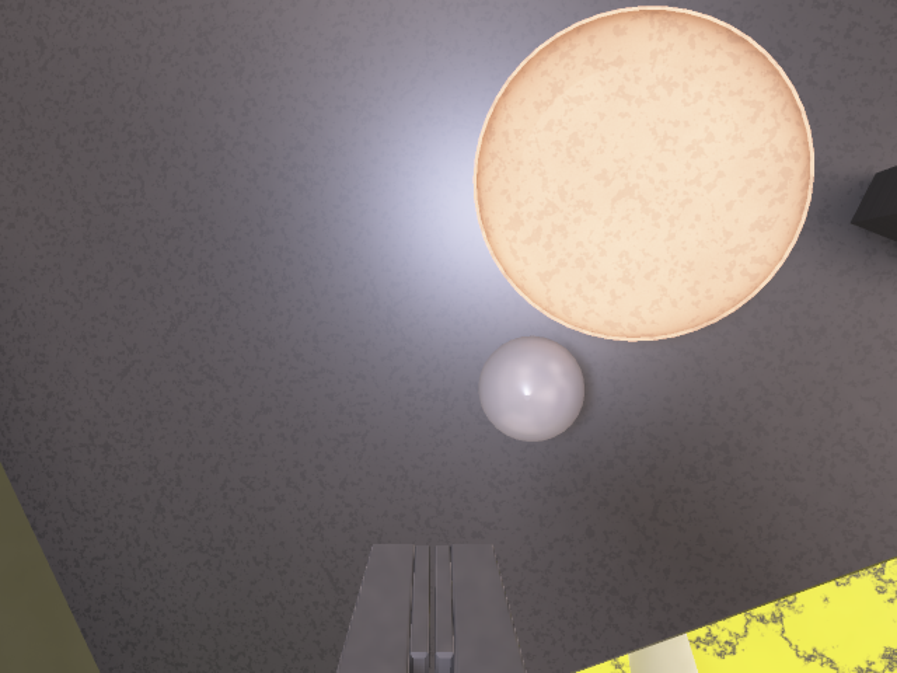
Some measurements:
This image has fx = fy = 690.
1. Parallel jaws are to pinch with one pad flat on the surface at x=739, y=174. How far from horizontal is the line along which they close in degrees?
90 degrees
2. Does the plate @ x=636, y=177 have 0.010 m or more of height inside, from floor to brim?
Yes
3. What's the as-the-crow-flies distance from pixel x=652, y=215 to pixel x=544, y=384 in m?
0.092 m
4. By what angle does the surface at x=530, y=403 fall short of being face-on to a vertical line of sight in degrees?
7 degrees
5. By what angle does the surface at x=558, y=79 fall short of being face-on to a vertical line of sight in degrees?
24 degrees
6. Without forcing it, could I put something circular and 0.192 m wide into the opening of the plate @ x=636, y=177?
No
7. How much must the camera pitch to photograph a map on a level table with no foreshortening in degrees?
12 degrees
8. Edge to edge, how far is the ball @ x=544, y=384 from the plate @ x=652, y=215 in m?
0.008 m
